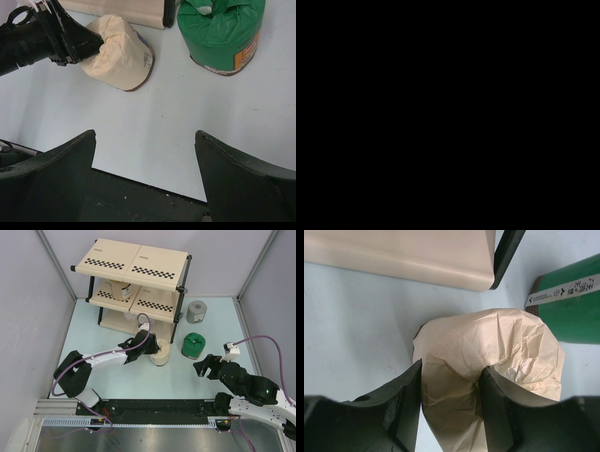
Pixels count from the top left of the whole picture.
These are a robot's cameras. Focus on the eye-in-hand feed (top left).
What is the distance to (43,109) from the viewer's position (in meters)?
0.549

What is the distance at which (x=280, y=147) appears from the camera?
11.40 inches

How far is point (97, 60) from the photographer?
13.12 inches

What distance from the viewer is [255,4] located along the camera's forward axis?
23.4 cm

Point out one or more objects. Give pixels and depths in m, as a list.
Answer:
- green roll (218, 27): 0.246 m

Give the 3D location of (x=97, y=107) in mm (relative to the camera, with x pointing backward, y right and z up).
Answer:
(-460, -119, 8)

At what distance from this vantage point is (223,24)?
0.799 ft

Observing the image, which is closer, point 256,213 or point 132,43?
point 256,213

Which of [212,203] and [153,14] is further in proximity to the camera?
[153,14]

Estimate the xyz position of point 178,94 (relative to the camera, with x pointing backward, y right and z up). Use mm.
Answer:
(-377, 58, 33)

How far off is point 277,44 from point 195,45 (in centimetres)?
15.3

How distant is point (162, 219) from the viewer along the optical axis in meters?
0.343

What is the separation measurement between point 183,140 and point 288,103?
0.172 metres

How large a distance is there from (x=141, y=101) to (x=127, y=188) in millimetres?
176

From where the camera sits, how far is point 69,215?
0.099 m

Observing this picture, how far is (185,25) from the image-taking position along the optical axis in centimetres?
27.2

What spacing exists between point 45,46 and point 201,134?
0.899ft

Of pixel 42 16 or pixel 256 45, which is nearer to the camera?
pixel 42 16
